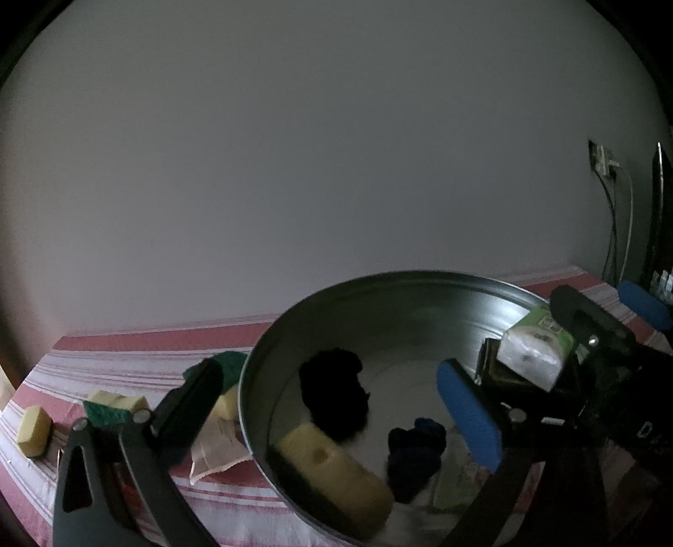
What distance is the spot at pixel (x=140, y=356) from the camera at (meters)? approximately 0.286 meters
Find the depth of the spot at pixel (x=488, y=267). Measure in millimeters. approximately 390 millimeters
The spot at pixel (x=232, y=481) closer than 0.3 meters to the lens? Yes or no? yes
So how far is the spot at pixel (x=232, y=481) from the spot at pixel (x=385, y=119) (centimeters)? approximately 40.9 centimeters
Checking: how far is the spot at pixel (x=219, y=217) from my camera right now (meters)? approximately 0.315 meters
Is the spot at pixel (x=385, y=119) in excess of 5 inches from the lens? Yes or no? yes
